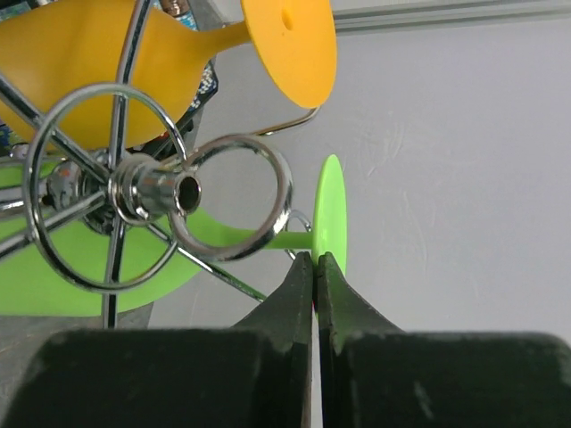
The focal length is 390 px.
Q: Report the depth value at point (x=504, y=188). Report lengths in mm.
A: Approx. 487 millimeters.
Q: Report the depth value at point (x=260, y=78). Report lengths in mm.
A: Approx. 695 millimeters.
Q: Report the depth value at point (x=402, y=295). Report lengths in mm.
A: Approx. 497 millimeters.
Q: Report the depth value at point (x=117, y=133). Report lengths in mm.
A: Approx. 112 millimeters.
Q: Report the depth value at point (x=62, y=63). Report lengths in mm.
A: Approx. 188 millimeters.
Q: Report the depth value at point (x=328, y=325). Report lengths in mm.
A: Approx. 79 millimeters.
